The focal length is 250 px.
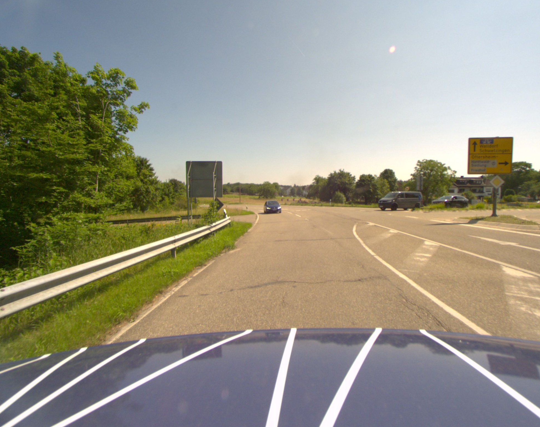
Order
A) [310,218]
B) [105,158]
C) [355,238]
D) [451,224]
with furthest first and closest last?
[310,218] → [105,158] → [451,224] → [355,238]

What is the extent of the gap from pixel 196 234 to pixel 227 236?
313cm

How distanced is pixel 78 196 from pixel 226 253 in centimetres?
667

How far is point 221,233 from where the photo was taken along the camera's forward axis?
12055 millimetres

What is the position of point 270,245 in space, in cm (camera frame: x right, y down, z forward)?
(5, 120, 944)

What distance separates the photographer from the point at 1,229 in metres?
10.7

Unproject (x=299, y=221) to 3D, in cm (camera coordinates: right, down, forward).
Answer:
(232, 58, 1884)

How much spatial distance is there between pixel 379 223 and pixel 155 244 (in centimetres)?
1139

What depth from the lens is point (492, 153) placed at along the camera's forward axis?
12.3 meters

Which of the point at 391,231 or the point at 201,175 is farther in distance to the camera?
the point at 201,175

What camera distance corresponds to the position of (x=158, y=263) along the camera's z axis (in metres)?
6.56

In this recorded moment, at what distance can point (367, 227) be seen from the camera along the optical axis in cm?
1259

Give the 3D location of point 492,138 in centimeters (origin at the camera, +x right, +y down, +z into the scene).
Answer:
(1199, -404, 1224)

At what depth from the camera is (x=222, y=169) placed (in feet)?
46.6

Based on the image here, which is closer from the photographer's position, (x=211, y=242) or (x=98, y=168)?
(x=211, y=242)

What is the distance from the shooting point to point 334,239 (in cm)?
958

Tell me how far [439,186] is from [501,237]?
192 ft

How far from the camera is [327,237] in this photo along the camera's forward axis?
33.5 feet

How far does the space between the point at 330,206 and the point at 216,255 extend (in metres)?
29.6

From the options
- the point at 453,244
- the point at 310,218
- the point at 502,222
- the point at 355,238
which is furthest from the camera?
the point at 310,218

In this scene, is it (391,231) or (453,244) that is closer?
(453,244)

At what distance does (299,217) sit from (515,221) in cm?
1407

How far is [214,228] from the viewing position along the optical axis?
10.3 m
